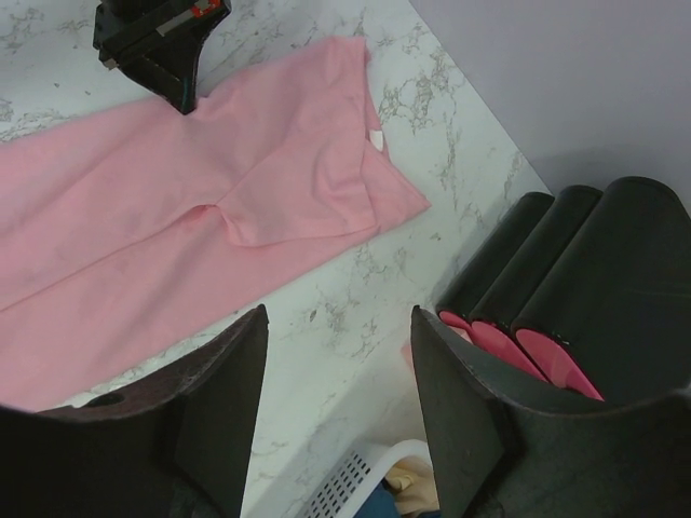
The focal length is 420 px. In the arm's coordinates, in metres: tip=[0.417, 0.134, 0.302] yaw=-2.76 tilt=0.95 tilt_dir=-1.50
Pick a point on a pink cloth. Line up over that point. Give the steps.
Pink cloth: pixel (152, 220)
Going straight down, the gripper lands at: (224, 287)
Offset right in the picture ≈ -0.065 m
Offset up in the picture ≈ 0.062 m
Picture right, in the arm's axes = (cos(yaw), sin(yaw)) = (cos(-2.76), sin(-2.76)) = (-0.928, -0.372)
Picture up, in the arm's axes = (-sin(yaw), cos(yaw)) = (0.372, -0.928)
Move = offset right × picture right + offset up × picture up = -0.065 × (-0.928, -0.372) + 0.062 × (0.372, -0.928) = (0.083, -0.033) m
Goal = tip + move = (0.417, 0.134) + (0.083, -0.033) = (0.500, 0.101) m
Length of the move = √(0.083² + (-0.033)²) = 0.089 m
Lined up before the move (within 0.02 m)? 0.089 ≥ 0.02, so no
